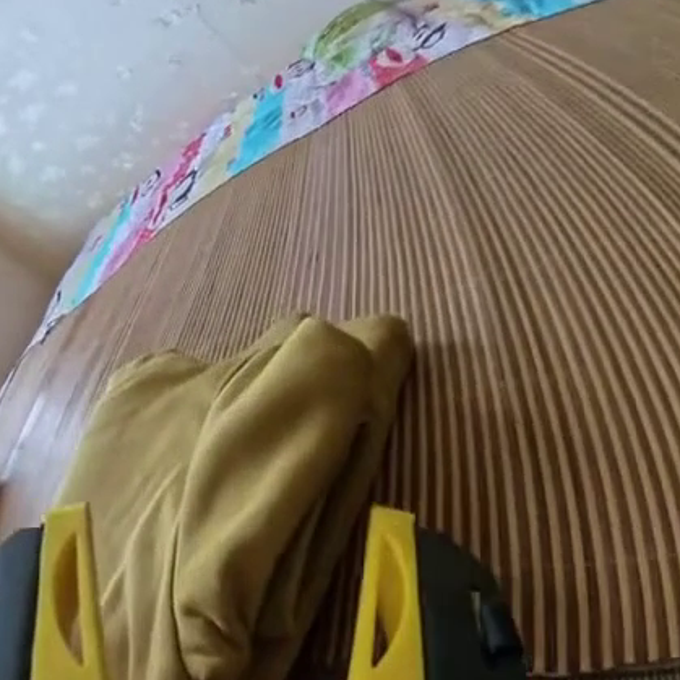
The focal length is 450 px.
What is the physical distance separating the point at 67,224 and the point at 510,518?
216.5cm

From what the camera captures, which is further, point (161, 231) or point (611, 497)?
point (161, 231)

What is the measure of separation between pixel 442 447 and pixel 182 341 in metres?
0.359

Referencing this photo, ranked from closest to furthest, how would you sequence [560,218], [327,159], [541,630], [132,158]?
[541,630], [560,218], [327,159], [132,158]

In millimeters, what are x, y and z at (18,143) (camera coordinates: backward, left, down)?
(-1559, 1201, -929)

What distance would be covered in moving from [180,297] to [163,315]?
0.115ft

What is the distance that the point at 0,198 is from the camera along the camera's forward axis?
1716 mm

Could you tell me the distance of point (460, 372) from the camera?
0.265 meters

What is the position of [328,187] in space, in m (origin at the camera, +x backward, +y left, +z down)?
(-0.568, 0.007, -0.187)

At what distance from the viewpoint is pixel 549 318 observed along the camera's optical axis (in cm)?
26.2

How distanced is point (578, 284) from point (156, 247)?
2.706 feet

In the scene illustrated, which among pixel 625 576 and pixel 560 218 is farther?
pixel 560 218

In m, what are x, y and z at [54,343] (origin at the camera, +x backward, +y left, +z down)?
(-1.001, 0.695, -0.036)

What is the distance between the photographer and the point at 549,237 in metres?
0.310

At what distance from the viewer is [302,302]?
41.7 cm

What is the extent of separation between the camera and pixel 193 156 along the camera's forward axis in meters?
1.372

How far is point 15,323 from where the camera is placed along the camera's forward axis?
171.0 centimetres

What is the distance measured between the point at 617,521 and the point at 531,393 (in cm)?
8.0

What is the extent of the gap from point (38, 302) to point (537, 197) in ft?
6.959

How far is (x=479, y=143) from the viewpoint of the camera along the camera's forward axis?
17.70 inches

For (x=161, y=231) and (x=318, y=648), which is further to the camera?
(x=161, y=231)

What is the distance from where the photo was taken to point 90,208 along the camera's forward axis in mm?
1790

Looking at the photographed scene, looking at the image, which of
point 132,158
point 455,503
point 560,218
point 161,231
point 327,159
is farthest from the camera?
point 132,158
